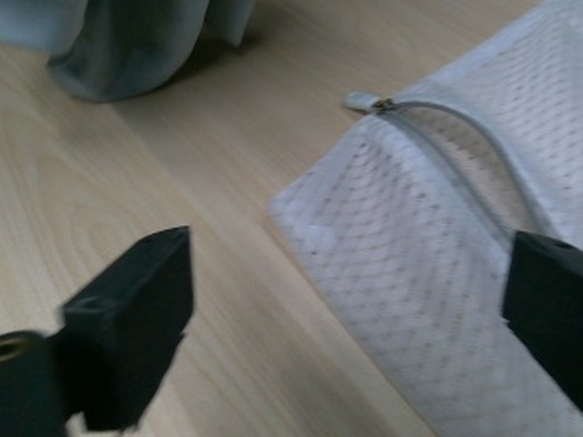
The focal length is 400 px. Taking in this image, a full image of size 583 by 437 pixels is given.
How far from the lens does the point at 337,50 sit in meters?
0.213

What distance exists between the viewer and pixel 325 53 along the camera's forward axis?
213 mm

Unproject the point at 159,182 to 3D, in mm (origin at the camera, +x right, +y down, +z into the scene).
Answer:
(-57, -15, 174)

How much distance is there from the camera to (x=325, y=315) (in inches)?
5.45

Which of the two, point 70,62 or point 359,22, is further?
point 359,22

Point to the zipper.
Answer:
[383,106]

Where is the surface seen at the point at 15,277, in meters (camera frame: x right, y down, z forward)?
(-0.105, 0.023, 0.155)

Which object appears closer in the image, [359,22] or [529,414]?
[529,414]

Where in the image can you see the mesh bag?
(562, 137)

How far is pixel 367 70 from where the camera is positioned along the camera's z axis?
0.204 m

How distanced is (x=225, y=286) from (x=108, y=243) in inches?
2.06

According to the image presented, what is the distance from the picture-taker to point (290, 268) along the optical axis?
14.9 cm

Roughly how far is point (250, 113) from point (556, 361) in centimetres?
15.9

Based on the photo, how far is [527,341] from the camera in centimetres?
8.1

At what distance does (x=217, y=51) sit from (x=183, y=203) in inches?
3.94

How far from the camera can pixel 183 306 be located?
0.287ft

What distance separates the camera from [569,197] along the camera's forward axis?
14.8cm

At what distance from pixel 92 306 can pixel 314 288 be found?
0.297 ft

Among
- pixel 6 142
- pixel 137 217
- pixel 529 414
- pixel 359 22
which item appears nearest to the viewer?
pixel 529 414
